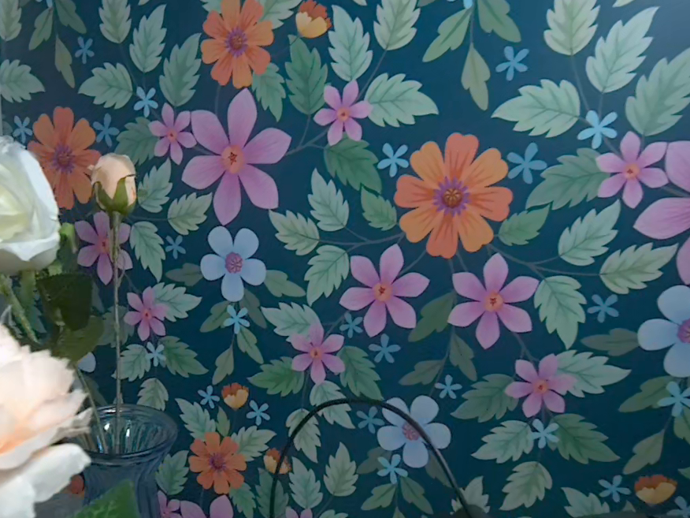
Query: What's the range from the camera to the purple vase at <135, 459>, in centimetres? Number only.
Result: 41.4
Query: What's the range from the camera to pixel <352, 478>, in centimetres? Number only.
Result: 67.2
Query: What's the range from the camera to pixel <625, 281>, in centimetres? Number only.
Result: 58.3
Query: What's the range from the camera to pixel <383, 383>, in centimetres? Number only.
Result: 65.1
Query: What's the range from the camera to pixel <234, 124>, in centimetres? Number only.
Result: 64.9
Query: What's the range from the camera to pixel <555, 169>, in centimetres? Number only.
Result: 58.6
